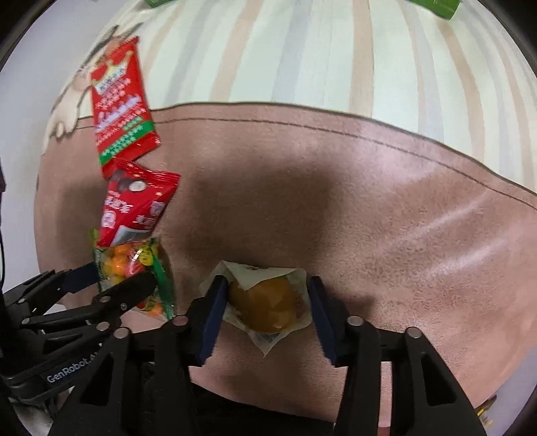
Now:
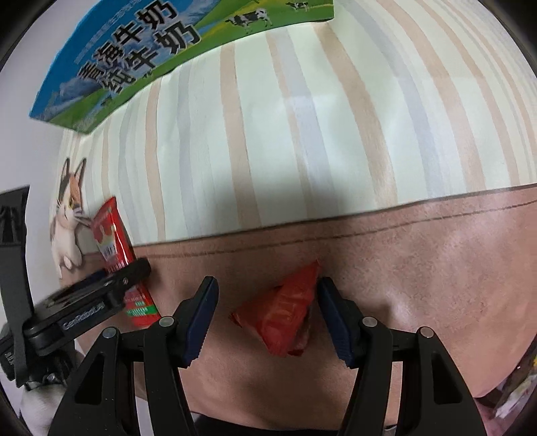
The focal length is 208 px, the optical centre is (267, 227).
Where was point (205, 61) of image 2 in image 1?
out of view
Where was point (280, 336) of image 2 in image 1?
moved
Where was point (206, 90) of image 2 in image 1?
out of view
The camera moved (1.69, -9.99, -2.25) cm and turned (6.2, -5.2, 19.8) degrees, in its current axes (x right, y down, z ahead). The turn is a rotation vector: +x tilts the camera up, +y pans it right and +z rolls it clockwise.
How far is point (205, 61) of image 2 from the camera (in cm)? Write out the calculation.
Match in image 1: out of view, so can't triangulate
Estimated depth ≈ 11.6 cm
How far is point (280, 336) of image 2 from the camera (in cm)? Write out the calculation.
Match in image 1: it moved, so can't triangulate
Estimated depth ≈ 9.7 cm
